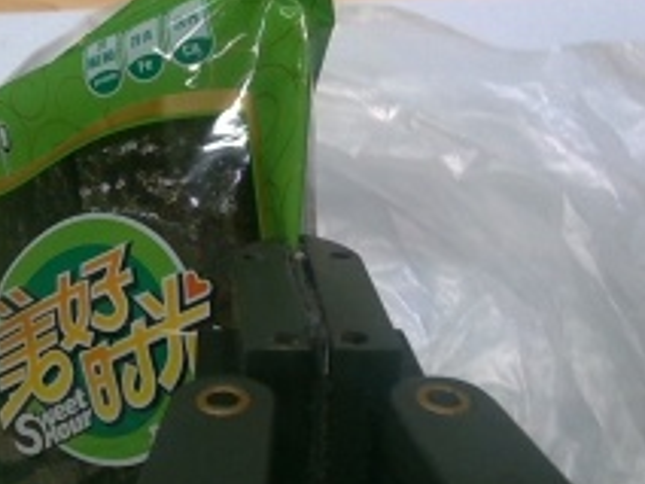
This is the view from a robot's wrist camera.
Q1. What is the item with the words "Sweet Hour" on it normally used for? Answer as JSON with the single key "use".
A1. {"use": "holding snack food"}

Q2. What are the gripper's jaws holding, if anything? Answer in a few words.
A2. The edge of a green packet

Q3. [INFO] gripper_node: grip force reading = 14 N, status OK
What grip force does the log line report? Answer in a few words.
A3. 14 N

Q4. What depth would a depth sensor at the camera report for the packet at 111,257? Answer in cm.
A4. 12.5

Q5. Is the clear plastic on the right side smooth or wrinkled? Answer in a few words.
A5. Wrinkled

